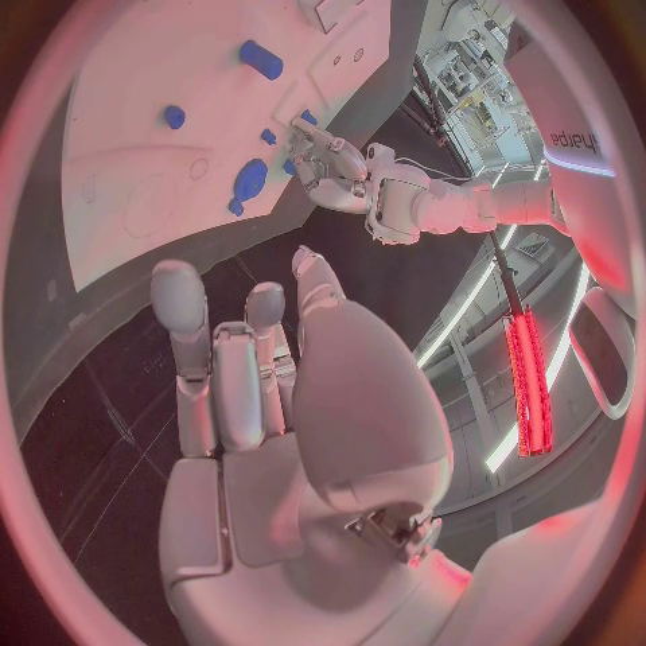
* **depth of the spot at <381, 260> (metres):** 1.011
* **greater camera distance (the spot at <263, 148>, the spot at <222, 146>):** spot at <263, 148>
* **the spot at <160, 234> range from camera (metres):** 0.158
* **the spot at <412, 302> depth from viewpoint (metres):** 1.126
